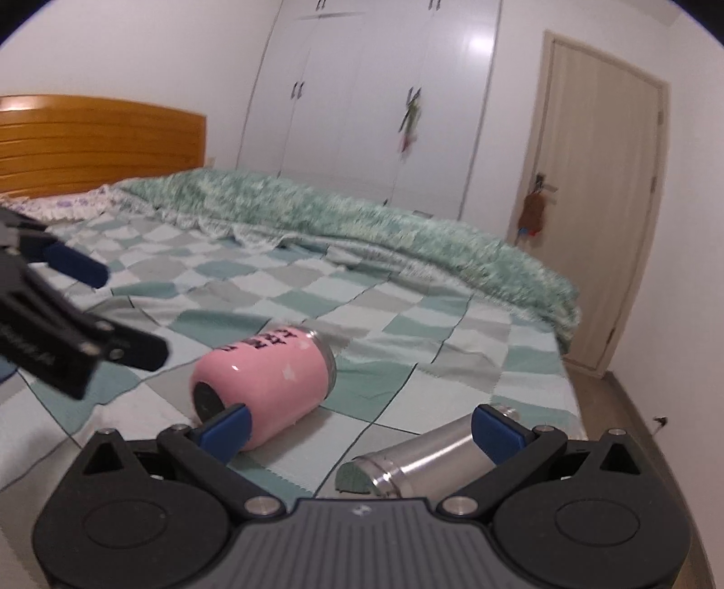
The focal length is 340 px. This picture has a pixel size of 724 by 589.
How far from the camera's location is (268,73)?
6.521ft

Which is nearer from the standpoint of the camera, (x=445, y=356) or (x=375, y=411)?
(x=375, y=411)

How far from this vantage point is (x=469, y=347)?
1.596ft

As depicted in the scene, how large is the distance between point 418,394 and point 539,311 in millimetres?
584

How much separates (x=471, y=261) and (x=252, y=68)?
2448 mm

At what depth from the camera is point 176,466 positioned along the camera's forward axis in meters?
0.071

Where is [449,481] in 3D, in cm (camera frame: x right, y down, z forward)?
(5.2, 9.5, 18.8)

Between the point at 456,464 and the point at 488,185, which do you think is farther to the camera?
the point at 488,185

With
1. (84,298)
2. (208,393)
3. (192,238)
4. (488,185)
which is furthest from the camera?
(488,185)

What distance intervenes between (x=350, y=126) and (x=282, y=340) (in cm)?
211.6

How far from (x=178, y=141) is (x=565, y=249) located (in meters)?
2.454

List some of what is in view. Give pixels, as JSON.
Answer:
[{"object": "wooden headboard", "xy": [91, 141]}]

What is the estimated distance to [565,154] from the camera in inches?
60.18

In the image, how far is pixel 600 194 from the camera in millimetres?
1516

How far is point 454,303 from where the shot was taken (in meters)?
0.725

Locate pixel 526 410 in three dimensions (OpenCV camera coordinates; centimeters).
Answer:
(18.5, 9.6, 34.7)

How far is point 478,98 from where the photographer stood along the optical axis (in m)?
1.605

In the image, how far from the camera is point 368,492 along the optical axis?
182mm
